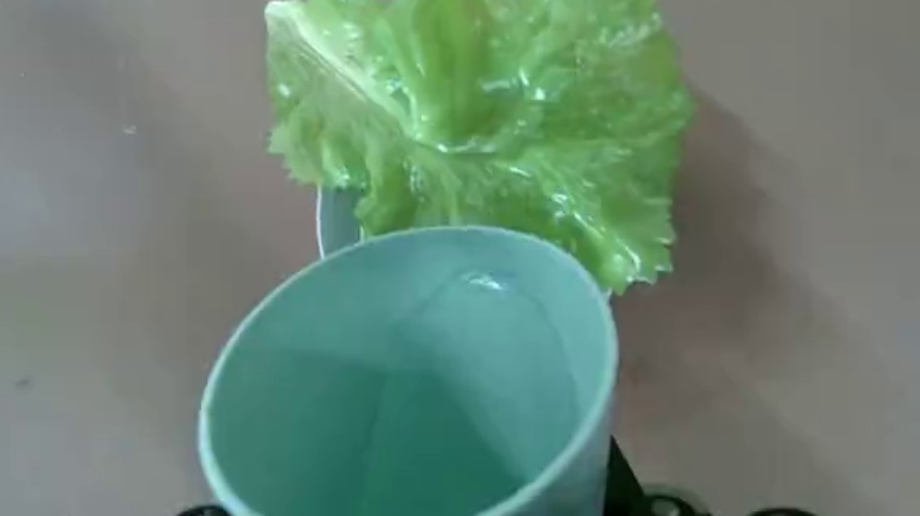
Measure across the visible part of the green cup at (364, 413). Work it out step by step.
True span ~ 6.9 cm
Endpoints: (200, 413), (610, 413)
Span in the image = 610 - 200 = 410 px
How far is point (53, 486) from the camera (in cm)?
35.5
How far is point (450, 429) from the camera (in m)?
0.156
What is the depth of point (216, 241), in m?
0.316
